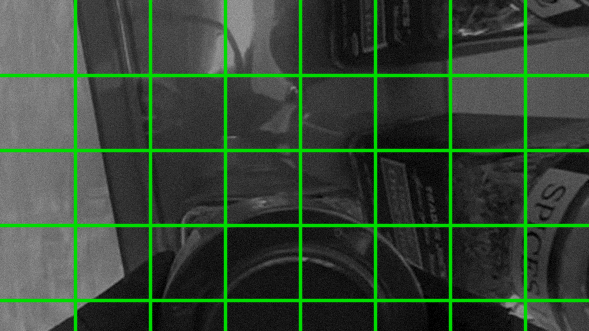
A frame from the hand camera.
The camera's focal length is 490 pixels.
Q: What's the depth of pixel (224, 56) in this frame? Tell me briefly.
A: Somewhere near 184 mm.
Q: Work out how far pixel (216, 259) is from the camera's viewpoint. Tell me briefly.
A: Looks like 76 mm.
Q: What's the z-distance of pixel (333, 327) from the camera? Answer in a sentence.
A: The camera is 78 mm from pixel (333, 327).
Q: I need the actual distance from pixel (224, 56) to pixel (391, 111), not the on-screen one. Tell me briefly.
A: Roughly 70 mm.
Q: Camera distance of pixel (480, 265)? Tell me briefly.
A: About 120 mm from the camera.
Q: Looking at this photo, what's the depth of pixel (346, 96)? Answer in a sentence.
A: The depth is 197 mm.
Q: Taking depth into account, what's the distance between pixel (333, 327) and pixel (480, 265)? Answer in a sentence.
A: The distance is about 56 mm.
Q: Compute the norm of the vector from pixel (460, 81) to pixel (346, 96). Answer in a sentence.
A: My estimate is 47 mm.
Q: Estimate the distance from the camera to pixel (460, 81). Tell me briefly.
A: 207 mm or so.
